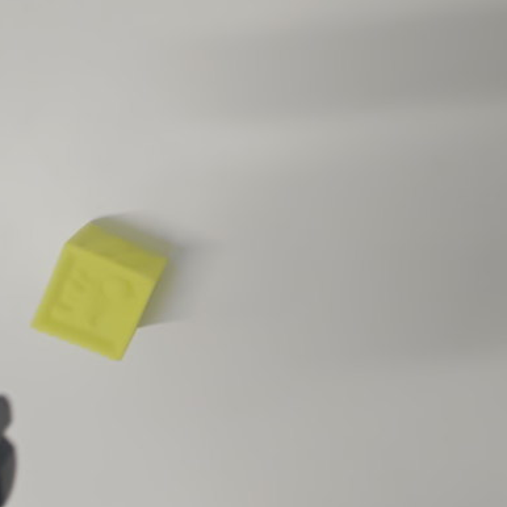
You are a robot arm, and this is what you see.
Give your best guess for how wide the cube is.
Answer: 5.3 centimeters
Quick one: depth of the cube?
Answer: 37.3 centimeters
